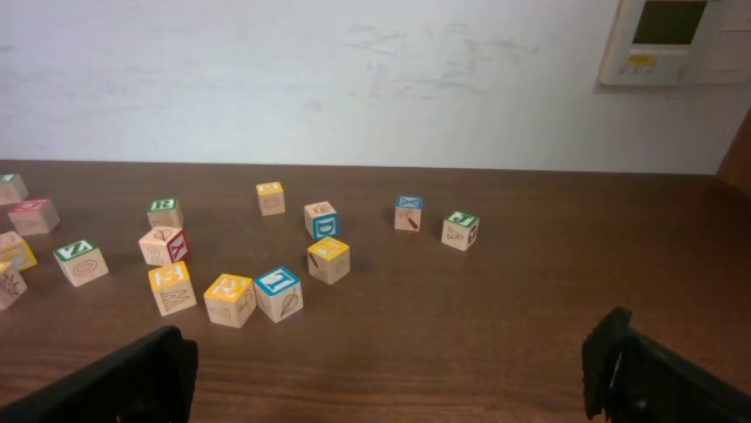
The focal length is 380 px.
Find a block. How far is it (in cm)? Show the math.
Location: (228, 295)
Edge pixels: (204, 300), (255, 300)
Apparent size = 255 - 204 = 51 px
Physical size ≈ 4.1 cm
Distance = focal length × physical size / apparent size = 380 × 4.1 / 51 = 30.5 cm
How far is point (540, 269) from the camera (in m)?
0.408
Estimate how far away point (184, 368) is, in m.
0.095
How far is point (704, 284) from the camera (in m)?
0.391
